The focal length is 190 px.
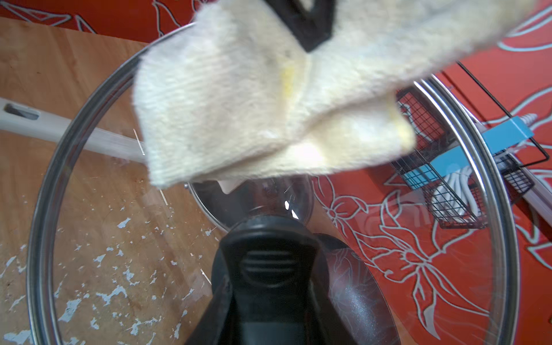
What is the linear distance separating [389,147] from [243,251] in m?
0.083

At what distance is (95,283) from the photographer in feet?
0.874

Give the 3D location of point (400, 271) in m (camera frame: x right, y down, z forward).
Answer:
(0.375, 0.278, 0.555)

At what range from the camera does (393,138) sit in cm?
9.4

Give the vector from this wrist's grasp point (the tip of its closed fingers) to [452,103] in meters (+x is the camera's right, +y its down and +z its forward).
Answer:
(0.108, -0.087, 0.019)

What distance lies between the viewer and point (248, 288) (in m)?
0.071

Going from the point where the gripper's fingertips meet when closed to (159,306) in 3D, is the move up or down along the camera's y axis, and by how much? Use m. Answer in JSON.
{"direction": "down", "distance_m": 0.144}

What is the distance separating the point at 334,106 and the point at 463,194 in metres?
0.399

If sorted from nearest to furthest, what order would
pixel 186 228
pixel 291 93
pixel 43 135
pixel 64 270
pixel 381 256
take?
pixel 291 93 → pixel 43 135 → pixel 64 270 → pixel 186 228 → pixel 381 256

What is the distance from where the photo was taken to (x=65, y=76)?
39.5cm

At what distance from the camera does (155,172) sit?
88 millimetres

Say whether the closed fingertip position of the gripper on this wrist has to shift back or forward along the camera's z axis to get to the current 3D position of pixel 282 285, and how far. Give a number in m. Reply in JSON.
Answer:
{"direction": "back", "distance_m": 0.023}

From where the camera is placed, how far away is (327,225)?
2.001 feet

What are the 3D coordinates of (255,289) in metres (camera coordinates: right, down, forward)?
(-0.006, 0.042, 0.071)

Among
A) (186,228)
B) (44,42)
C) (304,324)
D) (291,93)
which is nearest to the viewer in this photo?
(304,324)

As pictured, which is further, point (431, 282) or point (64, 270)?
point (431, 282)

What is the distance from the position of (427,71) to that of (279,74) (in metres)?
0.059

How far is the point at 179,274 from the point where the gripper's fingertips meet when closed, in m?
0.299

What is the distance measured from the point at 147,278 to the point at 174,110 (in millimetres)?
321

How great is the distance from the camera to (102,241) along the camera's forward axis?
293 mm

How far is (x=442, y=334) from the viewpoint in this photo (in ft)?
1.709

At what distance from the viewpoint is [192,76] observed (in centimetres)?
7.9

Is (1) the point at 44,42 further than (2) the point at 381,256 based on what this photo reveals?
No

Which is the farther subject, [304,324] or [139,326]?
[139,326]

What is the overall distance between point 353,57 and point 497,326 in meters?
0.193

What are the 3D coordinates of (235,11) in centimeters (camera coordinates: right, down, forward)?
(-1.4, -5.8, 7.7)

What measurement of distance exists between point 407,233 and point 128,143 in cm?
66.2
